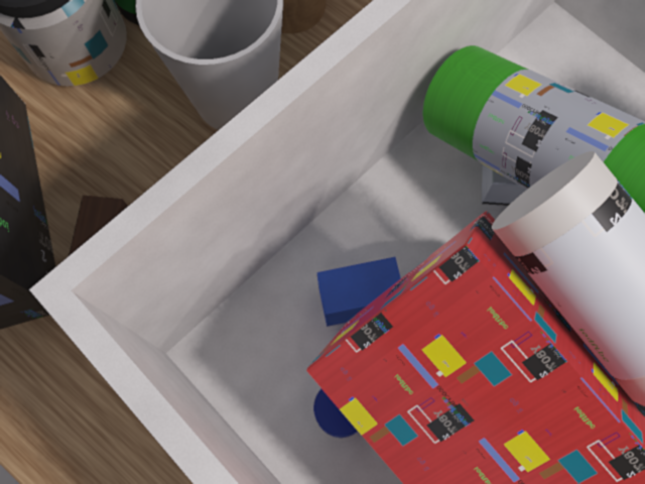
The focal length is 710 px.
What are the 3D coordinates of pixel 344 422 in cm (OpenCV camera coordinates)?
(1.3, 10.5, 40.9)

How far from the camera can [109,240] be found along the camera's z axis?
0.297m

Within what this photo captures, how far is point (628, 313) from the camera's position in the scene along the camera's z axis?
283 millimetres

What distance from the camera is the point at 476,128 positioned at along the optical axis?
39.9 centimetres

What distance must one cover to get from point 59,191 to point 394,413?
295 mm

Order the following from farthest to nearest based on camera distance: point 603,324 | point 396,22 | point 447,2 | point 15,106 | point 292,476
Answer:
point 15,106
point 292,476
point 447,2
point 396,22
point 603,324

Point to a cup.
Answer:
(214,39)

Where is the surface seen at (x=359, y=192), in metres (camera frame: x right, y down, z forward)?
(0.025, -0.034, 0.481)

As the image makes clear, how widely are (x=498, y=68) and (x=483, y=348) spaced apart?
17.9cm

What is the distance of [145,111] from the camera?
50.7 cm

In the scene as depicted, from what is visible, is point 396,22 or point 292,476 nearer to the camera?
point 396,22

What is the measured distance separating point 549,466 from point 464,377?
0.052m

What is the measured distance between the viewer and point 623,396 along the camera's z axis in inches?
12.25

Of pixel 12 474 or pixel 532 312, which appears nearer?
pixel 532 312

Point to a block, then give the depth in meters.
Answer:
(355, 287), 0.421 meters

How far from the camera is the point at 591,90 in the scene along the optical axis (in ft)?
1.641

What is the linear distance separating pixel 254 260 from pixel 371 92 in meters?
0.132

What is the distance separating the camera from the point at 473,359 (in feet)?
0.993

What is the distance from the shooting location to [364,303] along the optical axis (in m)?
0.418
